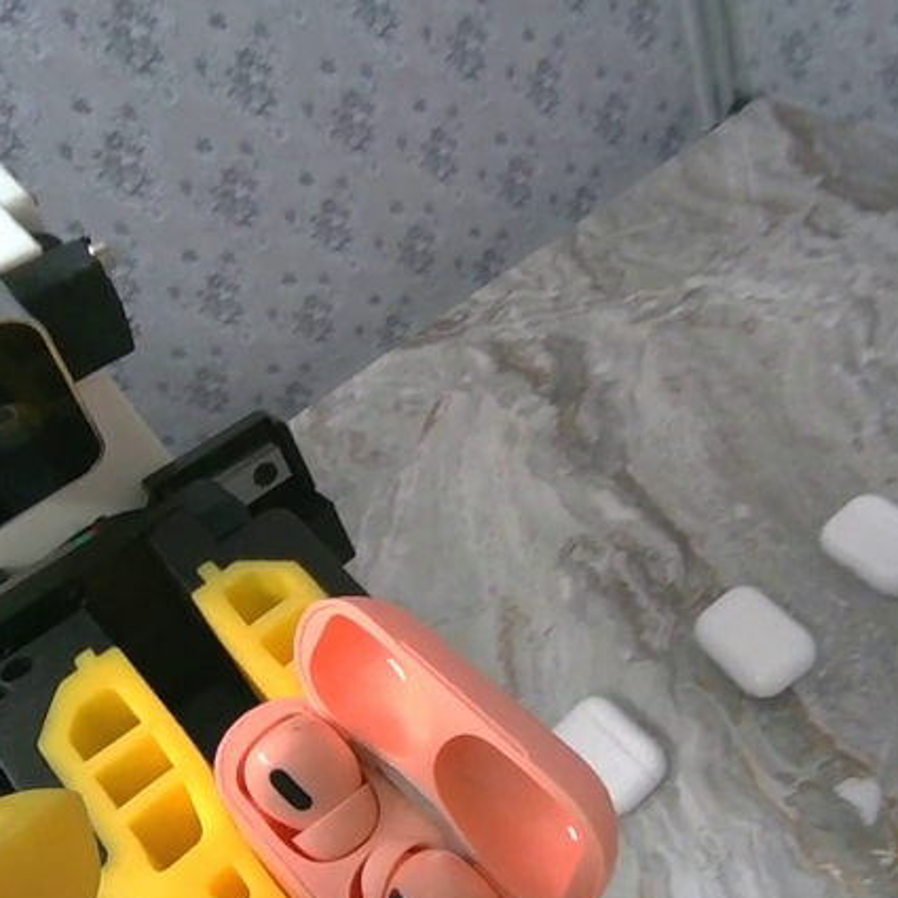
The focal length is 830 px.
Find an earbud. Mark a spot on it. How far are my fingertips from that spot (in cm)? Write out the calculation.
Where the fingertips would meet: at (501, 819), depth ≈ 9.4 cm
Earbud: at (307, 782), depth ≈ 11.8 cm
Forward = object depth − fingertip depth = 11.8 − 9.4 = 2.4 cm
Right of the fingertips ≈ -2.7 cm
Down from the fingertips ≈ 0.4 cm
Straight-line distance = √(forward² + right² + down²) = √(2.4² + (-2.7)² + 0.4²) = 3.6 cm
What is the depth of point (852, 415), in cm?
51.3
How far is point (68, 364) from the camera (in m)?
0.15
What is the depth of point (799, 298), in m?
0.59
